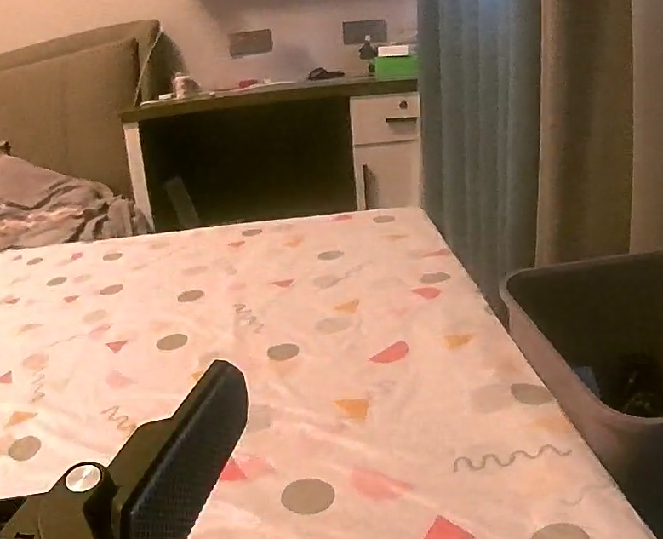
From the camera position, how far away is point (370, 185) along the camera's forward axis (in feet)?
5.18

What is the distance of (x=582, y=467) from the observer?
277 mm

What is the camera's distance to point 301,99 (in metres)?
1.64

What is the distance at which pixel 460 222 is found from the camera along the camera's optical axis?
1.14m

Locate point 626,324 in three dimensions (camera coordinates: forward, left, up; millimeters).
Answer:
(470, -293, -61)

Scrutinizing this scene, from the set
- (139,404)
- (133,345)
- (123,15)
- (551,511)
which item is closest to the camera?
(551,511)

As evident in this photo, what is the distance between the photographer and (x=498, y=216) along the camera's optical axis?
2.696 ft

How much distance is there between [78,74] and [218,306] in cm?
161.2

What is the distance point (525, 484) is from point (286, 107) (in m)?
1.56

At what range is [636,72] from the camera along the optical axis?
17.34 inches

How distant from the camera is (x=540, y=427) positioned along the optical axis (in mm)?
319

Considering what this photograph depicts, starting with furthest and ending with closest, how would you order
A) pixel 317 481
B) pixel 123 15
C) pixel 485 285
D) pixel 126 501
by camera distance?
pixel 123 15, pixel 485 285, pixel 317 481, pixel 126 501

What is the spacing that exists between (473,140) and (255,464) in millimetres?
815

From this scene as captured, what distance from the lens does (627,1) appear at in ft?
1.50

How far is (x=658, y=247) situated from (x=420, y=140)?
1102 mm

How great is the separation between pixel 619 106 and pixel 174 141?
5.124 feet

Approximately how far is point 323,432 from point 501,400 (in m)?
0.13

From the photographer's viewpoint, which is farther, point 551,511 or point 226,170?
point 226,170

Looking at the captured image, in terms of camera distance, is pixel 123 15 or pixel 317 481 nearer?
pixel 317 481

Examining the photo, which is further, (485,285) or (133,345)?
(485,285)

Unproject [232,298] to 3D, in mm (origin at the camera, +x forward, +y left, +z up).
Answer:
(574, 110, -32)

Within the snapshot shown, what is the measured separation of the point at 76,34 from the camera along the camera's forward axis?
71.02 inches

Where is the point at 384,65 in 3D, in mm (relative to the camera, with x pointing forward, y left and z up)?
(1740, -165, 710)
